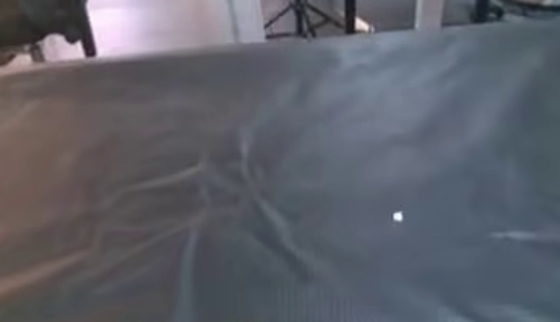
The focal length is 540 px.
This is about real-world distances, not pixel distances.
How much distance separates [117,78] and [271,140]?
0.181 metres

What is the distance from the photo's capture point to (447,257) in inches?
10.34

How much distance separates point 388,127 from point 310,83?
0.280 ft

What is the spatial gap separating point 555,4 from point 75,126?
252.0 centimetres

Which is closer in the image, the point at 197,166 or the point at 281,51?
the point at 197,166

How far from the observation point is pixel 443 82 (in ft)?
1.331

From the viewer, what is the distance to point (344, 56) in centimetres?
45.8

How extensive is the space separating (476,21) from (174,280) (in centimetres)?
217.5

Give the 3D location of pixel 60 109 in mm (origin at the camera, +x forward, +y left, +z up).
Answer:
(427, 180, 42)

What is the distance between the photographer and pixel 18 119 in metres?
0.421

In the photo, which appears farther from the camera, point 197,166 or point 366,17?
point 366,17

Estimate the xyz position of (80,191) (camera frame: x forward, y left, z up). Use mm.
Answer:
(332, 129, -19)

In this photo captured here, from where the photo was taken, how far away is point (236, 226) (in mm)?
292

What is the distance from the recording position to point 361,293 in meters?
0.248

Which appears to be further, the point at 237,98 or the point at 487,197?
the point at 237,98

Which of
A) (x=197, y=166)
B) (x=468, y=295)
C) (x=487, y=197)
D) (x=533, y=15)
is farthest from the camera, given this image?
(x=533, y=15)

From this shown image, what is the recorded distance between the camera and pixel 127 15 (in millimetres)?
3071

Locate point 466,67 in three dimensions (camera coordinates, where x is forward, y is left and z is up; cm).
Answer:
(42.1, -13.7, 6.8)

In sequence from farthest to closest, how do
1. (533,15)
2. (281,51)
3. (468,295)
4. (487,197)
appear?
(533,15) → (281,51) → (487,197) → (468,295)

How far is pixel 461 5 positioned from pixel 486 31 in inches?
91.18

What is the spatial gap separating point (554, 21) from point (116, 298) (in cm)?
41.6

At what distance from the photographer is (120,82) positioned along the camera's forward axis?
459mm

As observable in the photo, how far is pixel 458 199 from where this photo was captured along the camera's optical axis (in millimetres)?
298
